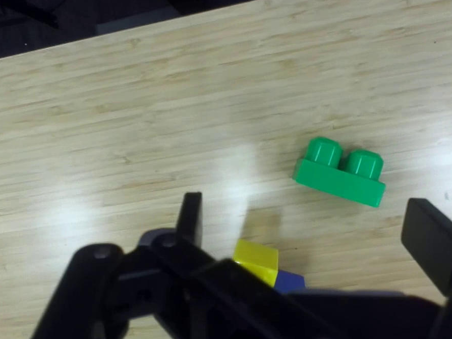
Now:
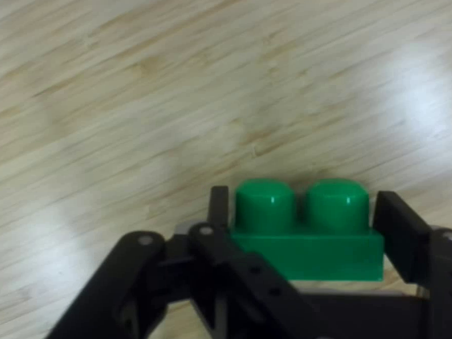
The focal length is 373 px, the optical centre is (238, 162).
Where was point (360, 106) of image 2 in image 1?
[400, 115]
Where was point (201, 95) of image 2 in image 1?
[312, 87]
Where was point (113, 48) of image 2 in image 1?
[272, 49]
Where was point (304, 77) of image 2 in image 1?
[372, 91]
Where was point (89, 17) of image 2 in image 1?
[264, 30]
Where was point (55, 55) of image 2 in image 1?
[239, 45]
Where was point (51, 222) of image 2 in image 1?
[203, 137]
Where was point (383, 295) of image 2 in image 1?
on the gripper
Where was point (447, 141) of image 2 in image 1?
[446, 149]
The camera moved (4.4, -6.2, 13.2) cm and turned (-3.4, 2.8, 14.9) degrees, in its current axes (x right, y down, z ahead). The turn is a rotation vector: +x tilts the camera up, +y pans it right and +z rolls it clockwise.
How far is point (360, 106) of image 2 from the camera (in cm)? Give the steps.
Match in image 1: (400, 115)
Lens distortion: small
Without the rotation = (400, 115) rotated by (3.4, -2.8, -14.9) degrees = (361, 56)
Parallax in y = 56 - 106 = -50 px
Pixels from centre = 56 - 162 = -106 px
Depth = (focal length × move down - pixels from centre × move ahead) / parallax = (373 × (-6.2) - (-106) × 13.2) / (-50) = (-2312.6 - (-1399.2)) / (-50) = -913.4 / (-50) = 18.3 cm
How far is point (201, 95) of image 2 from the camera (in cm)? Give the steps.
Match in image 1: (312, 87)
Lens distortion: small
Without the rotation = (312, 87) rotated by (3.4, -2.8, -14.9) degrees = (270, 50)
Parallax in x = 270 - 201 = 69 px
Pixels from centre = 270 - 238 = 32 px
Depth = (focal length × move right - pixels from centre × move ahead) / parallax = (373 × 4.4 - 32 × 13.2) / 69 = (1641.2 - 422.4) / 69 = 1218.8 / 69 = 17.7 cm
